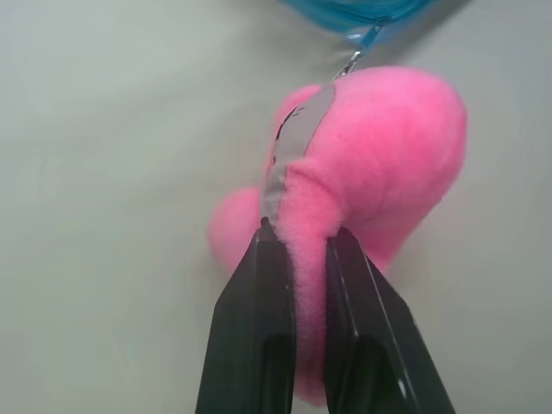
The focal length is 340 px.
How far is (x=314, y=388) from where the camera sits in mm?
67

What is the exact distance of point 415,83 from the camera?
0.289 feet

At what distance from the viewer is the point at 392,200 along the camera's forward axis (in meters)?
0.086

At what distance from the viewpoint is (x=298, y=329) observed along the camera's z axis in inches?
2.65

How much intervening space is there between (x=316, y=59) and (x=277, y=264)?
0.139 m

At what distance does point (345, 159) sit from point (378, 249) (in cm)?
3.7

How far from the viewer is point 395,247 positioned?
4.11 inches

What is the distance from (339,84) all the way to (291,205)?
39 mm

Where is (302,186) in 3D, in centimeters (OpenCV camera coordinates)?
(0.6, -0.5, 7.4)

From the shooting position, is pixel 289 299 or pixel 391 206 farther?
pixel 391 206

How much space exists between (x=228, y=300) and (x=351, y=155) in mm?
42

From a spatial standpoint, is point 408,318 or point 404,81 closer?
point 408,318

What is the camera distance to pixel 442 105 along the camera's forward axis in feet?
0.284

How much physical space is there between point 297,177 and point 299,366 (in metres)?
0.039

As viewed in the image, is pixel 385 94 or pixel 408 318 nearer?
pixel 408 318

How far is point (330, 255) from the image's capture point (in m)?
0.068

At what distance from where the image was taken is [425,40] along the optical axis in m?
0.160

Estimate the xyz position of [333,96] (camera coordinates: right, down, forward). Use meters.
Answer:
(0.014, -0.028, 0.086)

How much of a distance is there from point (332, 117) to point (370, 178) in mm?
17

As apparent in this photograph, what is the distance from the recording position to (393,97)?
8.4 cm

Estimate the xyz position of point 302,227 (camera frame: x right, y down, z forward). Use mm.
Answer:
(5, 4, 71)
